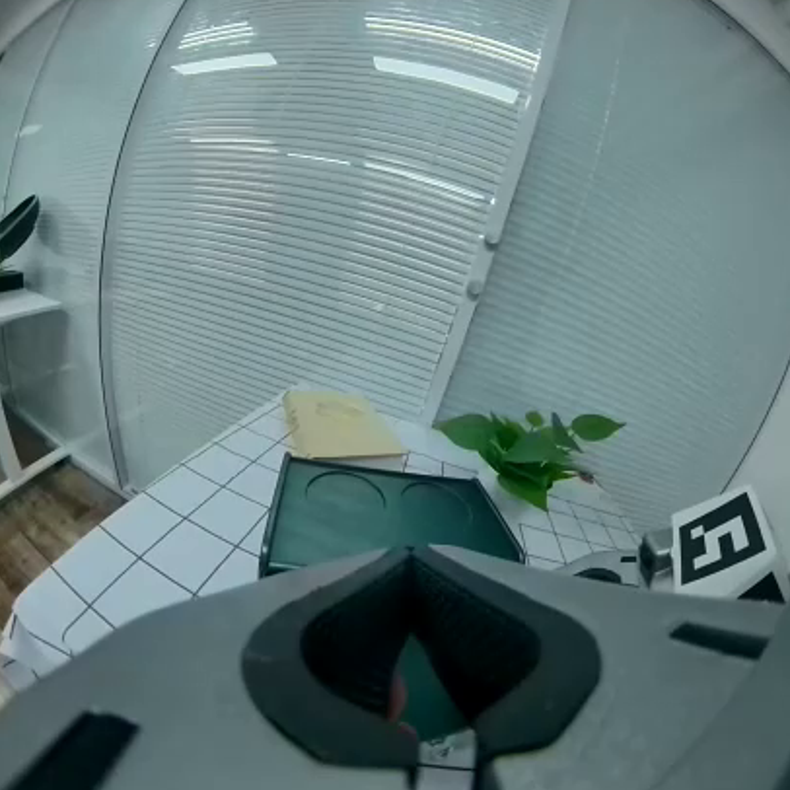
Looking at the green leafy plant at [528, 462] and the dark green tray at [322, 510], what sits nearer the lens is the dark green tray.
